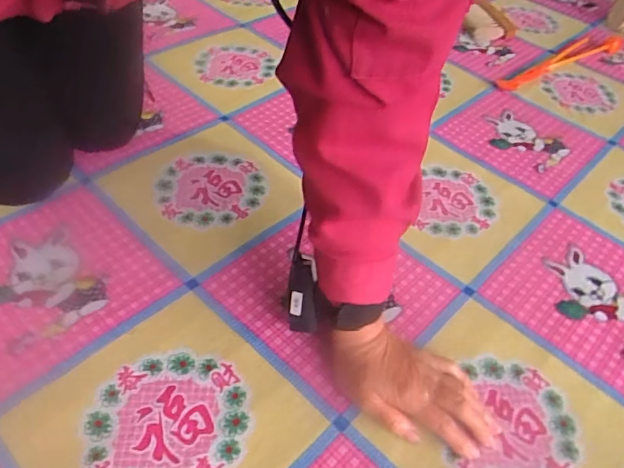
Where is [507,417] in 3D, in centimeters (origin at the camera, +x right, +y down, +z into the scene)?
(18.2, 17.1, 46.0)

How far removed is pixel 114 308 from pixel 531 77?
2.564ft

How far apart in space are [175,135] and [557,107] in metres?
0.626

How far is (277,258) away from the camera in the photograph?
0.570m

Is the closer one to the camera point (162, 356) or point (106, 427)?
point (106, 427)

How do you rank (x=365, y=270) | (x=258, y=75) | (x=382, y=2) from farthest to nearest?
(x=258, y=75) > (x=365, y=270) > (x=382, y=2)

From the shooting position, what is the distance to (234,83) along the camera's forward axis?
0.798m

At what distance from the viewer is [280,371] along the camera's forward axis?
1.577 feet

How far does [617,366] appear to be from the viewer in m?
0.501

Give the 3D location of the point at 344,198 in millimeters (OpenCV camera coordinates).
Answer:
(24, -27, 377)

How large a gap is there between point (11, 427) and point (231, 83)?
0.562m

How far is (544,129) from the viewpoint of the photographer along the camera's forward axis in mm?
788

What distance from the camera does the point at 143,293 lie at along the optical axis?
52.8cm

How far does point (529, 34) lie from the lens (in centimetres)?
101.7

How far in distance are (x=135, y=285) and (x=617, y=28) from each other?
1.082 m

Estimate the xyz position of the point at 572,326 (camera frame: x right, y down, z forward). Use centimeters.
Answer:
(28.0, 10.0, 53.0)

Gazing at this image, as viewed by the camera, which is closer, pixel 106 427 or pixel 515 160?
pixel 106 427

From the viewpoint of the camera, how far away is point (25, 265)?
54.5 centimetres

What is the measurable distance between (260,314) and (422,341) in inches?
6.65

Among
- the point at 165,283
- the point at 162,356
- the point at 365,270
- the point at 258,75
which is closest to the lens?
the point at 365,270

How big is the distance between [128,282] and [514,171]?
0.531m

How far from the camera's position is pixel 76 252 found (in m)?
0.558

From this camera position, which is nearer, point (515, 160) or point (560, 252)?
point (560, 252)
